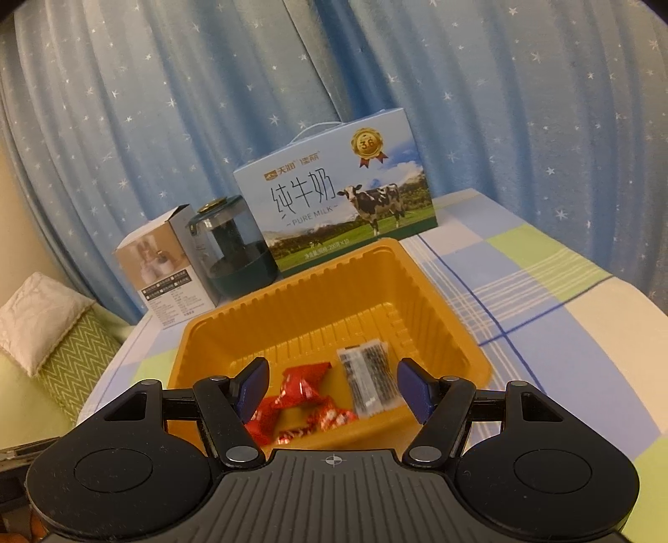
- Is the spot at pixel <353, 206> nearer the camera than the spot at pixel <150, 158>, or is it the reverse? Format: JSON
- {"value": "spot at pixel <353, 206>"}
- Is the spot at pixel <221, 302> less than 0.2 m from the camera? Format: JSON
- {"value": false}
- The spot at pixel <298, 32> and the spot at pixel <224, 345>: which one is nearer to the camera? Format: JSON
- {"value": "spot at pixel <224, 345>"}
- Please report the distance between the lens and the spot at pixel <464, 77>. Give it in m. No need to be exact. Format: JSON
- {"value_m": 0.49}
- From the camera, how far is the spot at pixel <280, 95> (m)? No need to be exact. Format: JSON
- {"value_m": 0.53}
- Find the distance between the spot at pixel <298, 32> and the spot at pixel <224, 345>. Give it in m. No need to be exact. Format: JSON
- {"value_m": 0.58}
